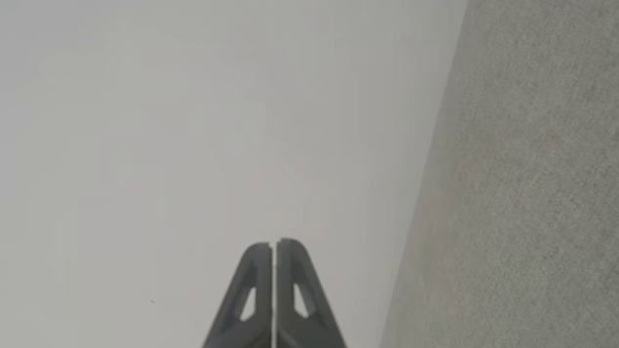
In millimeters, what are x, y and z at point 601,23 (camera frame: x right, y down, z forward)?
(120, -62, 208)

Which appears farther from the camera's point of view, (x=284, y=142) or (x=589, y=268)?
(x=284, y=142)

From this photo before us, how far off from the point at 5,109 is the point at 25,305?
0.258 m

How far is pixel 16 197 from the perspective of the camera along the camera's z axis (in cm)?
51.6

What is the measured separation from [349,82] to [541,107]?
0.284 metres

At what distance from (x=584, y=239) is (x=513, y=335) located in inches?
2.97

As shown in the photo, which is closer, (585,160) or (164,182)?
(585,160)

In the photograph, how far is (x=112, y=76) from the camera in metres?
0.477

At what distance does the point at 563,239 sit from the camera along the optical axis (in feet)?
0.735

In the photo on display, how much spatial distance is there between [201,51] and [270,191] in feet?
0.573

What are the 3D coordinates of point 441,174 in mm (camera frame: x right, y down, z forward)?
(101, 0, 384)

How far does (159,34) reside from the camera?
0.467m

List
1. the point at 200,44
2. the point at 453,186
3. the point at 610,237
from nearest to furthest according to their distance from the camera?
the point at 610,237
the point at 453,186
the point at 200,44

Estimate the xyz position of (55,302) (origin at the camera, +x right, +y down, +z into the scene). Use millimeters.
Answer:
(-320, 163, 582)

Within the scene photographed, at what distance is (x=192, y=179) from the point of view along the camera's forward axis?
0.539 metres

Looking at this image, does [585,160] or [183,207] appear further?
[183,207]

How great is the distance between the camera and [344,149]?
546 millimetres

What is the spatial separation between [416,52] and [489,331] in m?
0.314

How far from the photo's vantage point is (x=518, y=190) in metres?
0.264

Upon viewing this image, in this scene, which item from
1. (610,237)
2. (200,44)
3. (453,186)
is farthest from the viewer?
(200,44)

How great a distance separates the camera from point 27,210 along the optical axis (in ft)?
1.721

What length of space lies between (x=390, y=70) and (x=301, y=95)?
9.6 centimetres

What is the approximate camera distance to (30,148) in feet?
1.625
